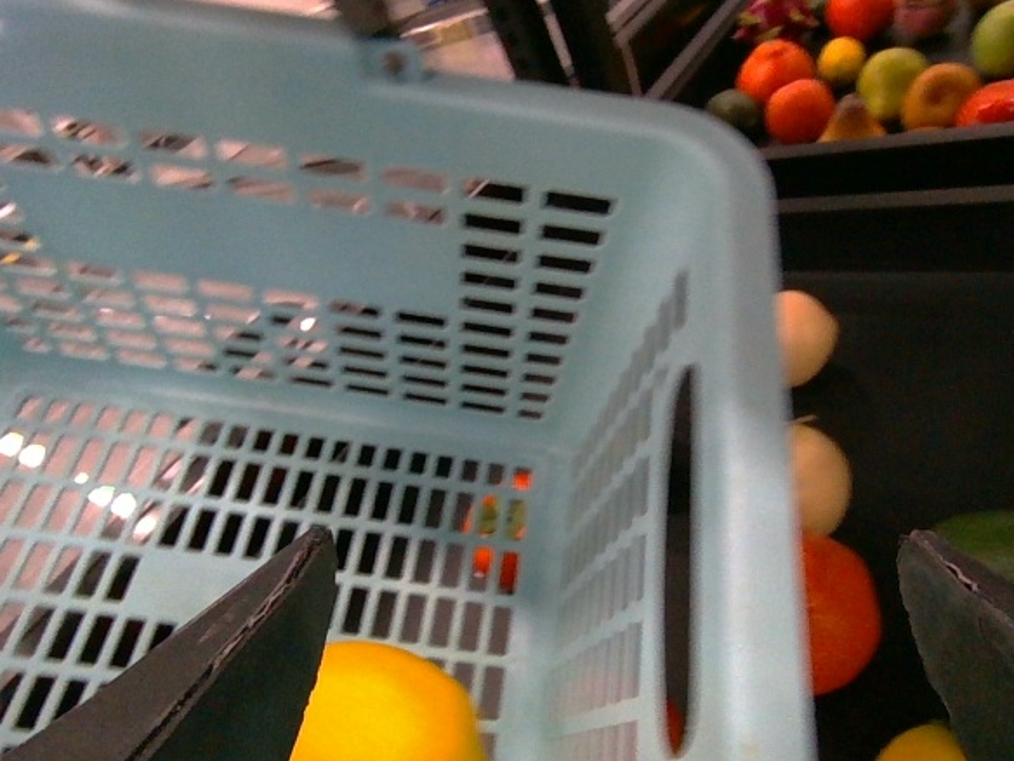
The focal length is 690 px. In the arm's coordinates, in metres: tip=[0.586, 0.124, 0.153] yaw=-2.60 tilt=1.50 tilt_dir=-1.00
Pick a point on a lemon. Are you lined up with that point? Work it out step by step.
Lemon: pixel (388, 739)
Spot straight below the gripper: (698, 748)
Offset right in the image ~ -0.111 m
Offset up in the image ~ 0.055 m
Image right, in the arm's axes = (cos(yaw), sin(yaw)) = (cos(-2.60), sin(-2.60)) = (-0.857, -0.516)
Image up, in the arm's axes = (-sin(yaw), cos(yaw)) = (0.516, -0.857)
Move = offset right * image right + offset up * image up = -0.111 * (-0.857, -0.516) + 0.055 * (0.516, -0.857) = (0.124, 0.010) m
Target = tip + move = (0.586, 0.124) + (0.124, 0.010) = (0.710, 0.134) m
Length of the move = sqrt(0.124**2 + 0.010**2) = 0.124 m
Lined up (within 0.02 m)? 0.124 >= 0.02, so no
